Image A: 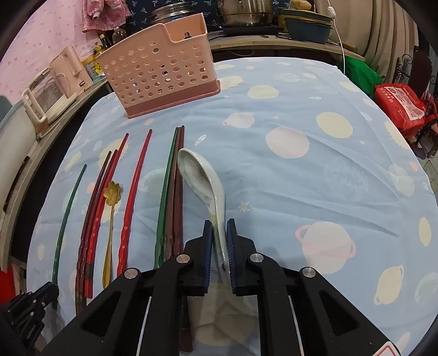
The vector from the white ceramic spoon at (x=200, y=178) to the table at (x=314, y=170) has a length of 10.7 cm.
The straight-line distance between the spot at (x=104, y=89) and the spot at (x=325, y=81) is 76.3 cm.
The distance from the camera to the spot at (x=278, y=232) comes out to 11.8 cm.
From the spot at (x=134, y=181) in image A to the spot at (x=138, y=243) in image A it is 7.2 cm.
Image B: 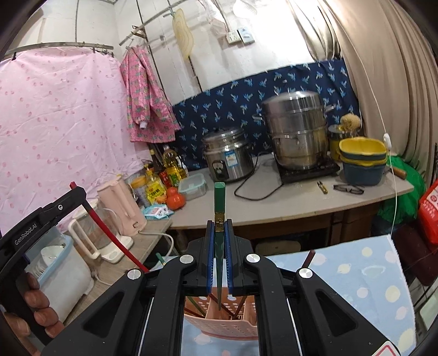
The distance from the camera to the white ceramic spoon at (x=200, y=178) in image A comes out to 14.9 cm.
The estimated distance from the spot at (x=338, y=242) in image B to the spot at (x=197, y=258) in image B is 91.8 cm.
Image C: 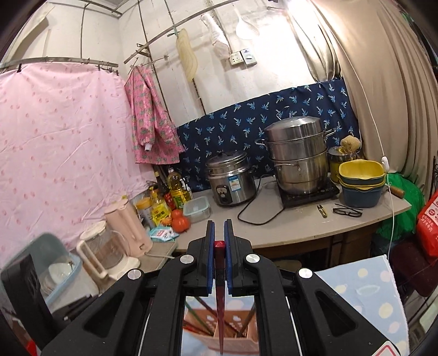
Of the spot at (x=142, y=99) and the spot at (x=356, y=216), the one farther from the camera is the spot at (x=142, y=99).
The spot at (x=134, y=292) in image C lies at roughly 5.3 cm from the camera.
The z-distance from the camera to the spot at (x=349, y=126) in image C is 72.9 cm.
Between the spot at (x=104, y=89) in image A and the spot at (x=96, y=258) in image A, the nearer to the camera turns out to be the spot at (x=96, y=258) in image A.
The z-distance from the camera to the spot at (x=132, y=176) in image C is 102.8 cm.
